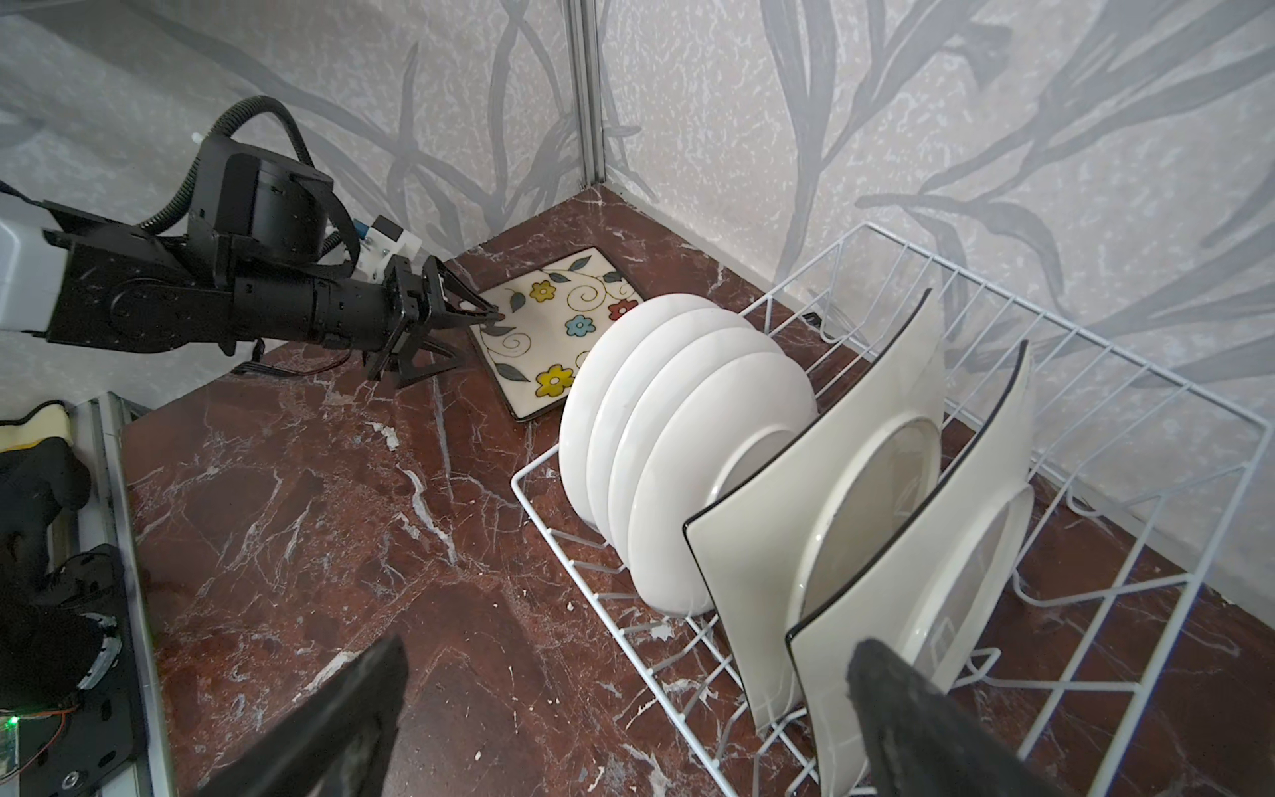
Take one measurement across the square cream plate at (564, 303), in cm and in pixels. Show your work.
Actual size ≈ 20.7 cm
Opposite edges: (487, 365), (633, 289)
Size in pixels = √((633 - 487)² + (365 - 289)²) = 165 px
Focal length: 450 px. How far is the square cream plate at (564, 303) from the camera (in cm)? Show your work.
Distance from the camera = focal length · actual size / size in pixels = 450 · 20.7 / 165 = 56.5 cm
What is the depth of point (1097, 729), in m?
0.33
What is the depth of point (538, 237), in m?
0.68
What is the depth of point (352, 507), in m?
0.45
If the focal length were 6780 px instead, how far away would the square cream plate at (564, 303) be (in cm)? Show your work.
Distance from the camera = focal length · actual size / size in pixels = 6780 · 20.7 / 165 = 850.6 cm
